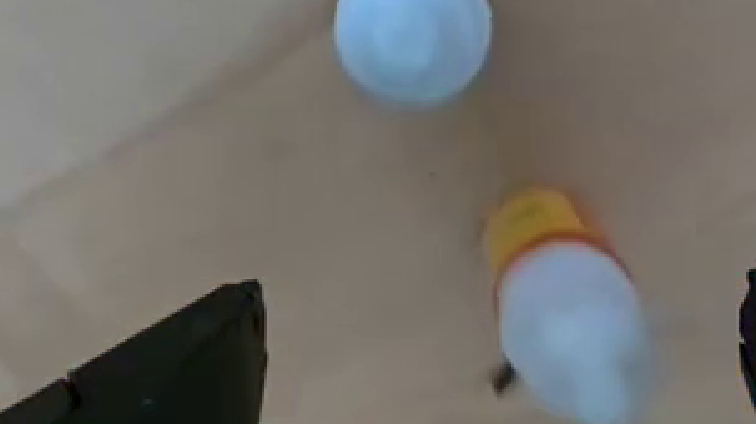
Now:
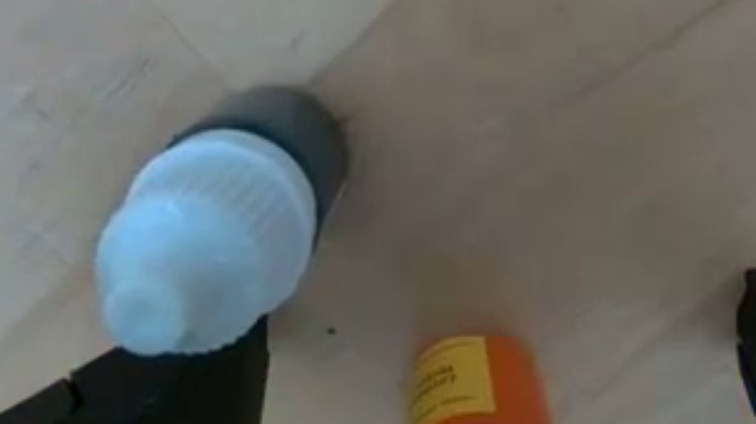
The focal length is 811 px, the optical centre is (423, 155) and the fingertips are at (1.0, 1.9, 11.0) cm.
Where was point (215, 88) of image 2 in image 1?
out of view
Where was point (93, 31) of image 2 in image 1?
out of view
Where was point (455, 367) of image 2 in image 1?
[542, 207]
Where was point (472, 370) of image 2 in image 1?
[558, 209]
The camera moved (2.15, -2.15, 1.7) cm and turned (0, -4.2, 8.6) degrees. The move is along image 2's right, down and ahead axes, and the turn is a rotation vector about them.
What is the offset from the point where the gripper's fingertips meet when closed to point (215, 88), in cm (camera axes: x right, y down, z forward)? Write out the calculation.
Same point in image 1: out of view, so can't triangulate
Depth by eye ≈ 9.6 cm
Right of the camera = (x − centre x) × depth ÷ focal length = (215 − 423) × 9.6 ÷ 811 = -2.5 cm
Down from the camera = (y − centre y) × depth ÷ focal length = (88 − 155) × 9.6 ÷ 811 = -0.8 cm
From the fingertips = (right, down, depth) − fingertips = (-2.5, -0.8, 9.6) − (1.0, 1.9, 11.0) = (-3.5, -2.7, -1.4) cm
Between the fingers? no
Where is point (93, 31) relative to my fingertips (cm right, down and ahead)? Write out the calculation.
Same point in image 1: out of view, so can't triangulate
Depth by eye ≈ 9.5 cm
Right of the camera = (x − centre x) × depth ÷ focal length = (93 − 423) × 9.5 ÷ 811 = -3.9 cm
Down from the camera = (y − centre y) × depth ÷ focal length = (31 − 155) × 9.5 ÷ 811 = -1.5 cm
From the fingertips = (right, down, depth) − fingertips = (-3.9, -1.5, 9.5) − (1.0, 1.9, 11.0) = (-4.9, -3.4, -1.5) cm
Between the fingers? no
